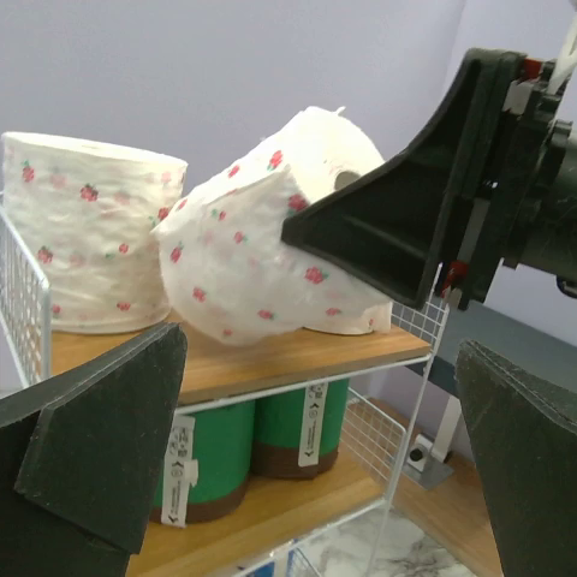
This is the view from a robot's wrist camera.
> For alignment with the dotted paper towel roll seen at (84, 201), is a left correction of the hand required?
A) No B) Yes
B) Yes
> How far must you still advance to be level with the dotted paper towel roll seen at (84, 201)?
A) 14.1 cm B) 8.2 cm
A) 14.1 cm
